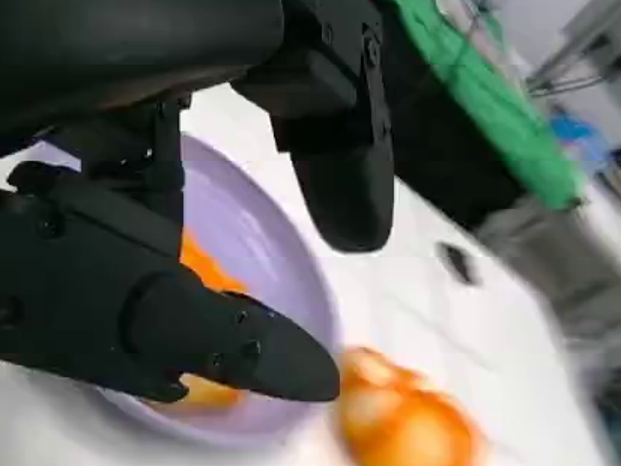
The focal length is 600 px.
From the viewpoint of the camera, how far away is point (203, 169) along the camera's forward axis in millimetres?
384

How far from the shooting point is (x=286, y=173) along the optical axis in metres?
0.502

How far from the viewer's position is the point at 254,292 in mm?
368

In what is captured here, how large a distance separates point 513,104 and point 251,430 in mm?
800

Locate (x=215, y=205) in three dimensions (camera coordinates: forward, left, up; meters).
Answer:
(0.386, 0.062, 0.018)

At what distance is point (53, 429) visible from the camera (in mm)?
234

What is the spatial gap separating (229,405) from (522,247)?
784 mm

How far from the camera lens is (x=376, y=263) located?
51.4 centimetres

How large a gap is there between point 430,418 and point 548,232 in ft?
2.328

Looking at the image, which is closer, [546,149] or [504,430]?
[504,430]

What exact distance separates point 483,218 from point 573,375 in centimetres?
35.2

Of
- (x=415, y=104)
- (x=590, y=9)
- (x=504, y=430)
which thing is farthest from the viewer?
(x=590, y=9)

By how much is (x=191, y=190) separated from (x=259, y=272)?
6.8 cm

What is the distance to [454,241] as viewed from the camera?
682 mm

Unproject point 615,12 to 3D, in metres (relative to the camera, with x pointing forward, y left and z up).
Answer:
(1.345, -0.697, 0.506)

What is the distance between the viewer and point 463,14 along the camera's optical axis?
3.773 feet

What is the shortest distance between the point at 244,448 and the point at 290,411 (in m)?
0.030

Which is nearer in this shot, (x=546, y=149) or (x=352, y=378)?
(x=352, y=378)

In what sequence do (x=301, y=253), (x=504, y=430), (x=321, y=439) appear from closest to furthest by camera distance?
(x=321, y=439), (x=301, y=253), (x=504, y=430)

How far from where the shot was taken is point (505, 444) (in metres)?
0.473

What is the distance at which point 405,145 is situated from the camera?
2.974 feet

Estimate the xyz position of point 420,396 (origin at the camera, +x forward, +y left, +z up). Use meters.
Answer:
(0.359, -0.065, -0.097)
